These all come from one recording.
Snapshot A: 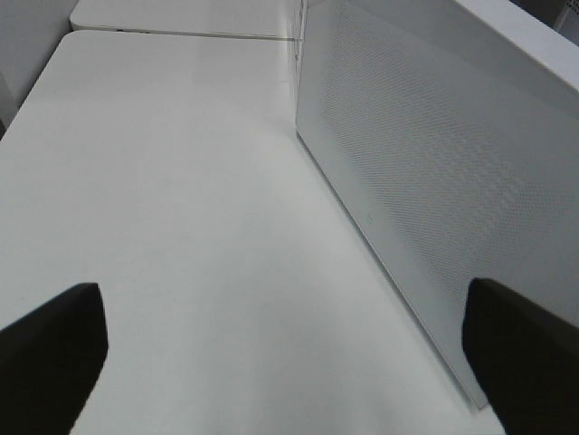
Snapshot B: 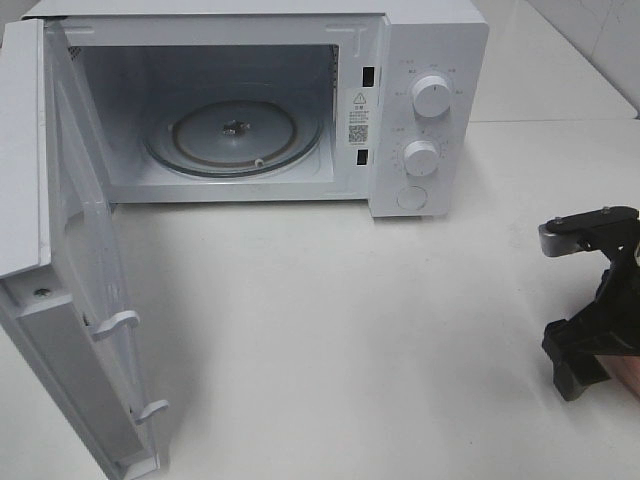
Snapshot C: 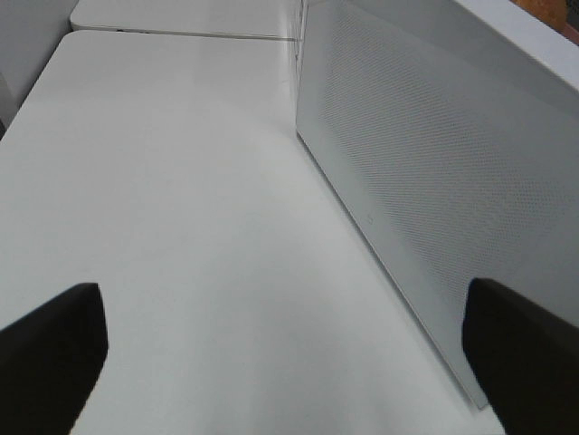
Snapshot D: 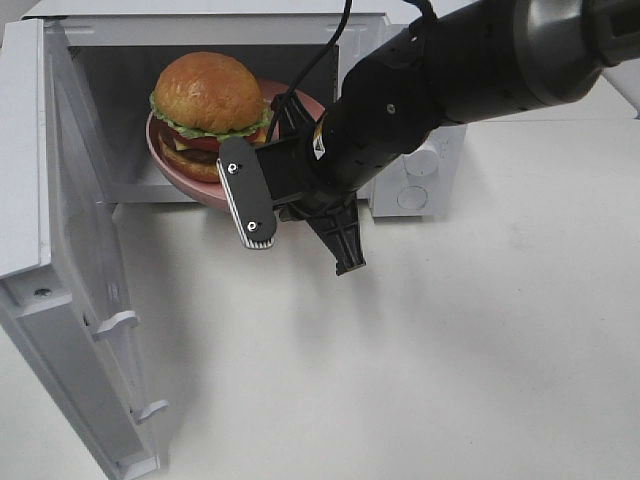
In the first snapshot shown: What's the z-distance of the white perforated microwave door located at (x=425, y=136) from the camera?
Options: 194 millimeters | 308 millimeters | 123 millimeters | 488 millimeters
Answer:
308 millimeters
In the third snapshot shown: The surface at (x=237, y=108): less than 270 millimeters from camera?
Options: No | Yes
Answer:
No
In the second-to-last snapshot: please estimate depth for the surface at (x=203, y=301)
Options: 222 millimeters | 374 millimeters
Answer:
374 millimeters
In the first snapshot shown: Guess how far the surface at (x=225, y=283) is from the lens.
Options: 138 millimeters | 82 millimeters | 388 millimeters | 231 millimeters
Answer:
388 millimeters
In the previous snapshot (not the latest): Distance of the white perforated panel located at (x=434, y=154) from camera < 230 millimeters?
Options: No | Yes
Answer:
No
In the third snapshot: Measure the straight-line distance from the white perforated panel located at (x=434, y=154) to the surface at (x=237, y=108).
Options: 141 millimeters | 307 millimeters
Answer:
307 millimeters
